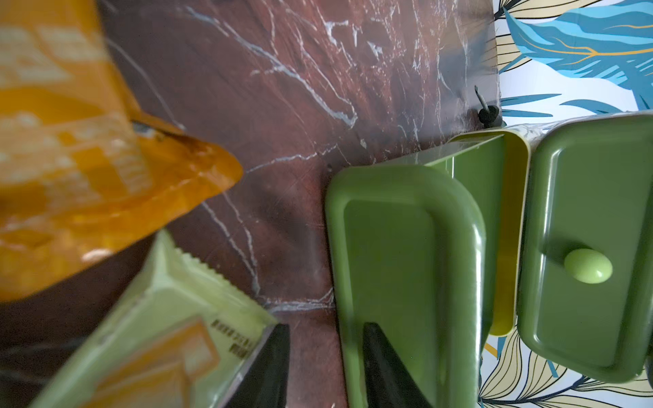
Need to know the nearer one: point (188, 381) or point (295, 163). point (188, 381)
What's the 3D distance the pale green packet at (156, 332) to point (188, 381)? 2.0 cm
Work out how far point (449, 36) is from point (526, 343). 29.9 cm
